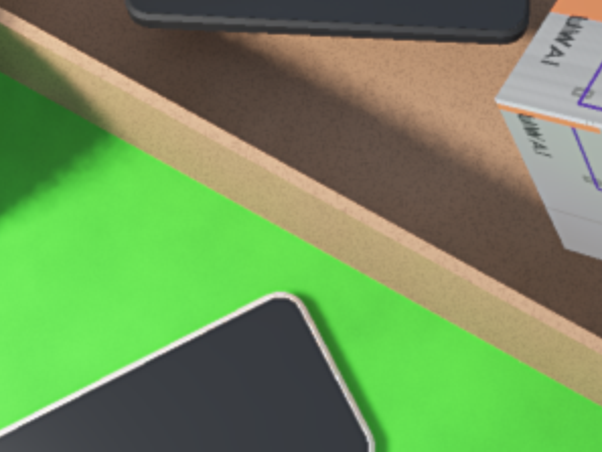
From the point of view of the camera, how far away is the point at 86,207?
1.643ft

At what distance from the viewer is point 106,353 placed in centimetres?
48.6

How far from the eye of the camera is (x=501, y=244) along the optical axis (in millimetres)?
482

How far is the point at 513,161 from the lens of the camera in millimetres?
490

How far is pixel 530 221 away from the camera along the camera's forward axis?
48.3 centimetres

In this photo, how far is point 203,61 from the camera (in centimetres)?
51.0

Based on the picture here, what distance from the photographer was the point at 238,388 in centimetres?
47.0

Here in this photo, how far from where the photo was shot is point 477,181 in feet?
1.60

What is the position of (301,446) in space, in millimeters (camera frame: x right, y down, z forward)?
(0, 77, 463)

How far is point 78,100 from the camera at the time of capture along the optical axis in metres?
0.48

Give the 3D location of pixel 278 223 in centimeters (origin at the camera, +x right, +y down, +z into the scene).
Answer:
(-0.8, -0.1, 48.8)

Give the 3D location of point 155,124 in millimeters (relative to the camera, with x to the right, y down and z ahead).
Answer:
(-48, -34, 451)
